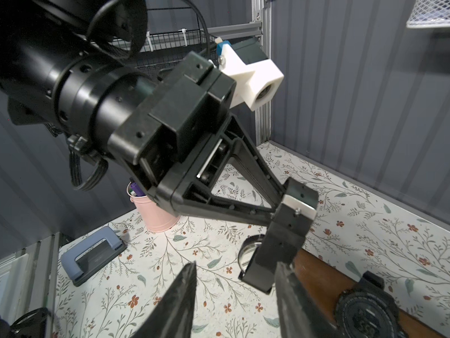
In the photo, the dark brown wooden T-shaped stand located at (323, 280) is found to the right of the gripper.
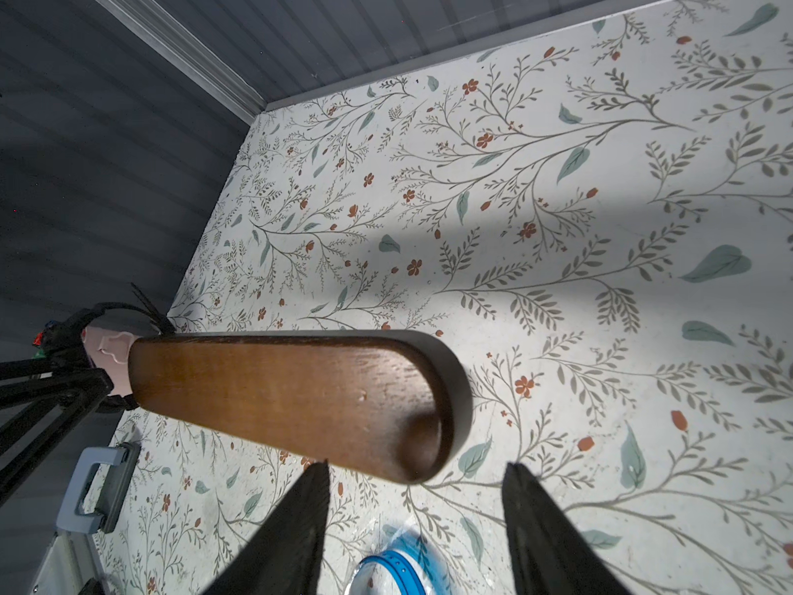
In the photo, the dark brown wooden T-shaped stand located at (362, 399) is found to the left of the gripper.
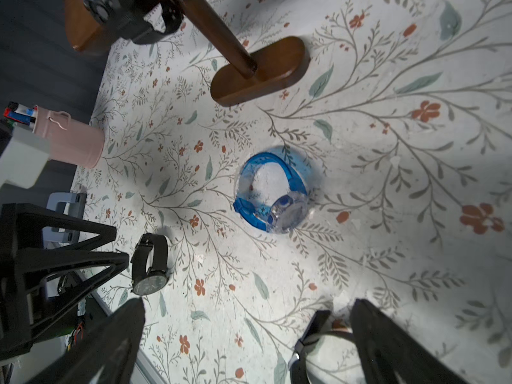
In the photo, the black watch located at (149, 280) is found to the left of the gripper.
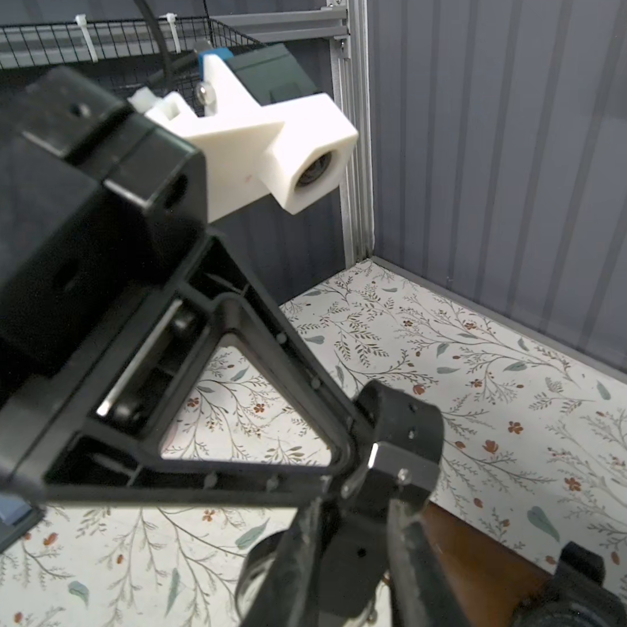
In the photo, the dark brown wooden T-shaped stand located at (492, 577) is found to the right of the gripper.
